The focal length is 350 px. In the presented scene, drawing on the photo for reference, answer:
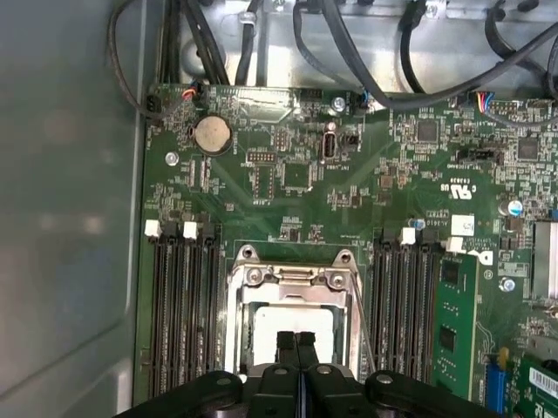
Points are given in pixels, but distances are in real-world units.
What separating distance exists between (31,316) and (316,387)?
9.9 centimetres

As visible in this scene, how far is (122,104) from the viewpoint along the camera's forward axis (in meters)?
0.175

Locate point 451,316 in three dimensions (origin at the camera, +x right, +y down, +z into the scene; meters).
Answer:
(0.089, 0.053, 0.176)

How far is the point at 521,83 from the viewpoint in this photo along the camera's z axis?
0.684 feet

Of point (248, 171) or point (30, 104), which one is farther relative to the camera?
point (248, 171)

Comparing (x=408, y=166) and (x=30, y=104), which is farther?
(x=408, y=166)

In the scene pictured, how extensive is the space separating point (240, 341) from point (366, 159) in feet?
0.413

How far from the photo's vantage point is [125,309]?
19.0 cm

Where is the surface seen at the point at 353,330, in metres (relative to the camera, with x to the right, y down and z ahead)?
(0.043, 0.066, 0.194)

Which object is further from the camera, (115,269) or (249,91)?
(249,91)

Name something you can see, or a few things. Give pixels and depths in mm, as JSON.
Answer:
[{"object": "green motherboard", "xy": [288, 174], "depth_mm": 198}, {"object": "cpu cover", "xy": [293, 279], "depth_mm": 191}]

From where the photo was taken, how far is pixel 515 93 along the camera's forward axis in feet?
0.681

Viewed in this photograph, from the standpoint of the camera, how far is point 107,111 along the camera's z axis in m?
0.161

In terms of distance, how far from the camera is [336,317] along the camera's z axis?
0.633ft

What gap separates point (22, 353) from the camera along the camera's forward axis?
114 millimetres

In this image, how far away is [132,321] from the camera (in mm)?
196

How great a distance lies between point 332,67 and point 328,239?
4.15 inches

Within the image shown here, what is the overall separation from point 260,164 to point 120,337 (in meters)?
0.121
